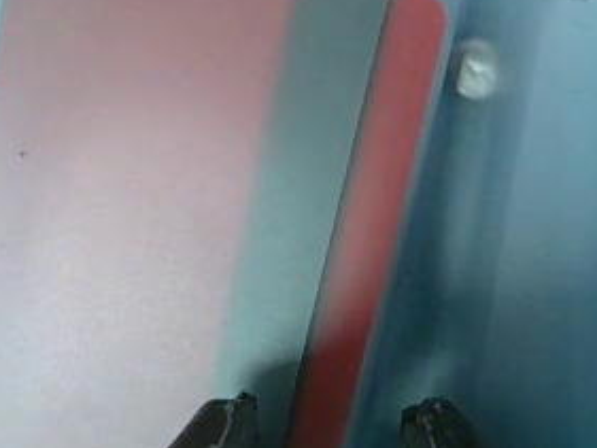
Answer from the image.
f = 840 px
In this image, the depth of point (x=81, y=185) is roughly 0.10 m.
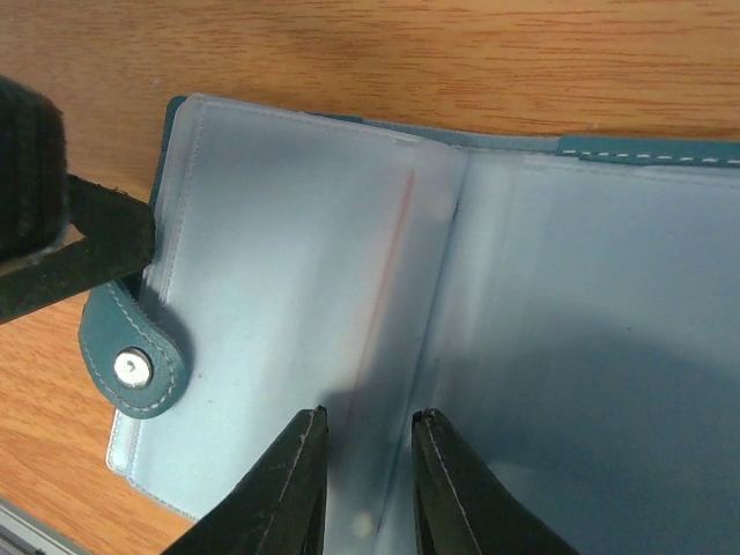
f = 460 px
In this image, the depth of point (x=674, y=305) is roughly 0.08 m.
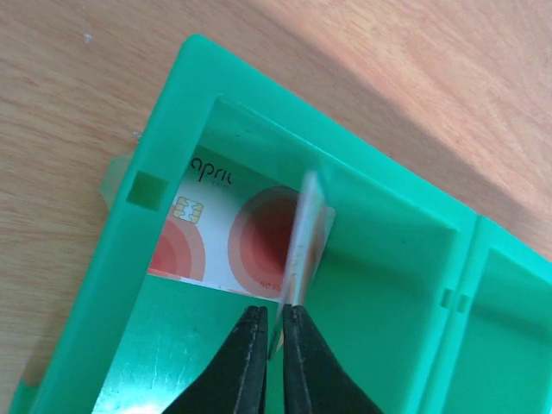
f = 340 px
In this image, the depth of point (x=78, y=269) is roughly 0.13 m.
